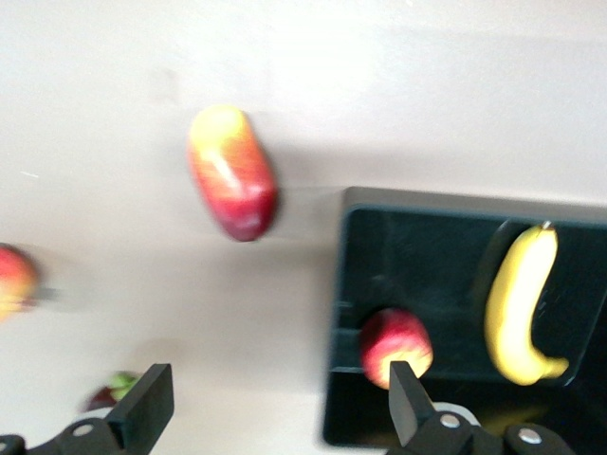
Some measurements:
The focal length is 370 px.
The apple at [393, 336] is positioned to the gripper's right.
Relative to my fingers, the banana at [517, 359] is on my right.
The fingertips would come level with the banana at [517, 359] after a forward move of 21.1 centimeters.
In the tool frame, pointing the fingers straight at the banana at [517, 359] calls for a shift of 23.1 centimeters to the right and 9.1 centimeters down.
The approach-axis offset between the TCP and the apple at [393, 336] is 18.5 centimeters.
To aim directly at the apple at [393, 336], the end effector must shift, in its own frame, down.
